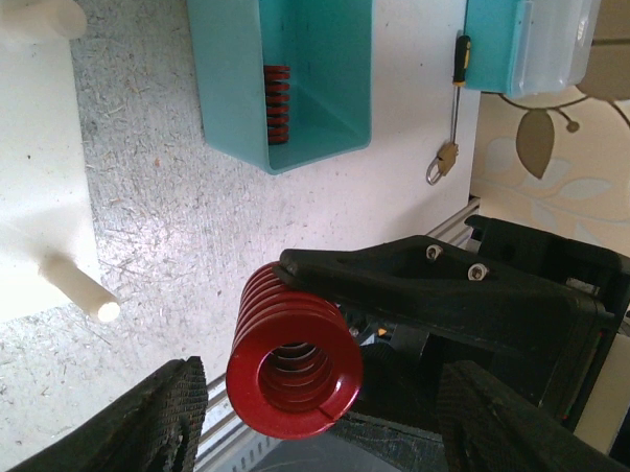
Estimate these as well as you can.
The camera sees the teal bin at (224, 78) at a depth of 24.6 centimeters.
Between the pegs at (77, 292) and the point at (78, 373), the one more in the foreground is the pegs at (77, 292).
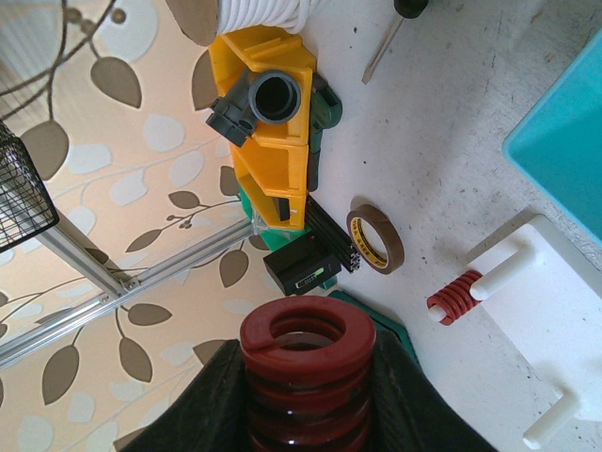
The camera sees the small red spring at (456, 297) at a depth of 32.3 centimeters.
Between the point at (529, 43) and the white fixture at (564, 312), the one more in the foreground is the point at (529, 43).
